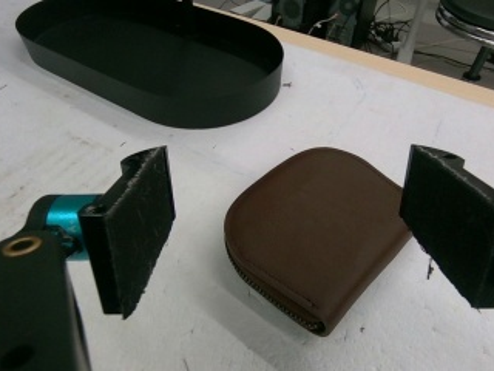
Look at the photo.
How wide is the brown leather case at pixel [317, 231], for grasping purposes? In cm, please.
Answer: Side to side, the width of the brown leather case at pixel [317, 231] is about 8.3 cm.
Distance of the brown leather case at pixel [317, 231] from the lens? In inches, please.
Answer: The brown leather case at pixel [317, 231] has a depth from the camera of 7.0 in.
